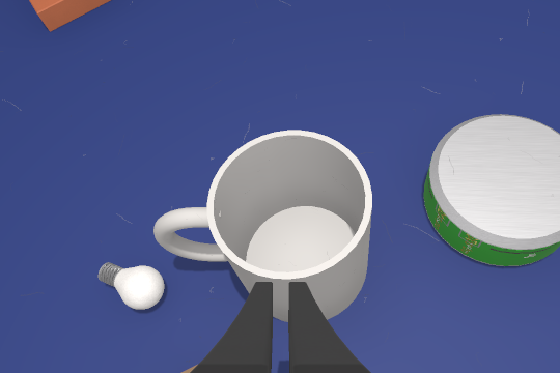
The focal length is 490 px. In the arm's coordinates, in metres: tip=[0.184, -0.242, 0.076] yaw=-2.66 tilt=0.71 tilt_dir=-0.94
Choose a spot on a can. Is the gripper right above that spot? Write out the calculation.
Can: pixel (506, 190)
Going straight down, the gripper lands at: (313, 372)
Error right in the picture ≈ 0.108 m
Error up in the picture ≈ 0.086 m
Picture right, in the arm's axes = (cos(yaw), sin(yaw)) = (cos(-2.66), sin(-2.66)) = (-0.886, -0.463)
Picture up, in the arm's axes = (-sin(yaw), cos(yaw)) = (0.463, -0.886)
Move = error right · picture right + error up · picture up = 0.108 · (-0.886, -0.463) + 0.086 · (0.463, -0.886) = (-0.056, -0.126) m
Goal = tip + move = (0.184, -0.242) + (-0.056, -0.126) = (0.128, -0.368) m
Distance to move = √((-0.056)² + (-0.126)²) = 0.138 m
Lined up (within 0.02 m)? 0.138 ≥ 0.02, so no
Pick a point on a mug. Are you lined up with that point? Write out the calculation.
Mug: pixel (285, 219)
Going straight down, the gripper lands at: (313, 372)
Error right in the picture ≈ -0.015 m
Error up in the picture ≈ 0.089 m
Picture right, in the arm's axes = (cos(yaw), sin(yaw)) = (cos(-2.66), sin(-2.66)) = (-0.886, -0.463)
Picture up, in the arm's axes = (-sin(yaw), cos(yaw)) = (0.463, -0.886)
Move = error right · picture right + error up · picture up = -0.015 · (-0.886, -0.463) + 0.089 · (0.463, -0.886) = (0.054, -0.072) m
Goal = tip + move = (0.184, -0.242) + (0.054, -0.072) = (0.238, -0.314) m
Distance to move = √(0.054² + (-0.072)²) = 0.090 m
Lined up (within 0.02 m)? 0.090 ≥ 0.02, so no
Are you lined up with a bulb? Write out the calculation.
Bulb: pixel (134, 284)
Going straight down, the gripper lands at: (313, 372)
Error right in the picture ≈ -0.097 m
Error up in the picture ≈ 0.045 m
Picture right, in the arm's axes = (cos(yaw), sin(yaw)) = (cos(-2.66), sin(-2.66)) = (-0.886, -0.463)
Picture up, in the arm's axes = (-sin(yaw), cos(yaw)) = (0.463, -0.886)
Move = error right · picture right + error up · picture up = -0.097 · (-0.886, -0.463) + 0.045 · (0.463, -0.886) = (0.107, 0.005) m
Goal = tip + move = (0.184, -0.242) + (0.107, 0.005) = (0.291, -0.237) m
Distance to move = √(0.107² + 0.005²) = 0.107 m
Lined up (within 0.02 m)? 0.107 ≥ 0.02, so no
